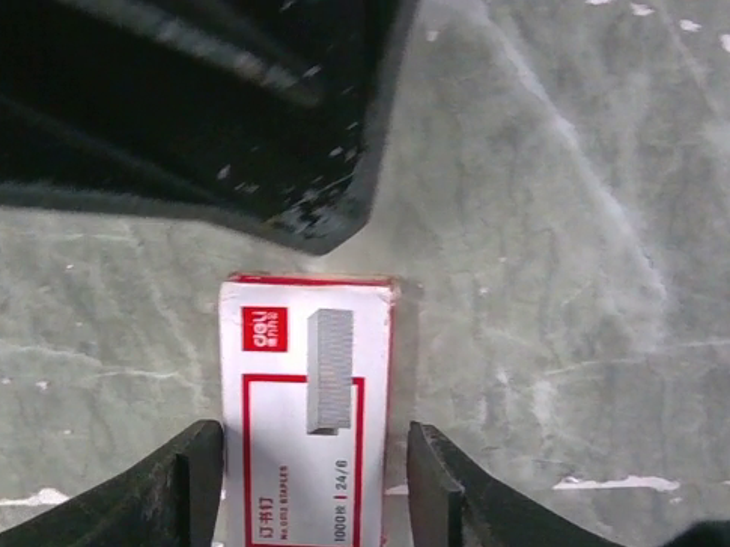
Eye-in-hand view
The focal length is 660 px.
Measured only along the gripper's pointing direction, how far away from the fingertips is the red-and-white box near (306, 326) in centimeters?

1.3 cm

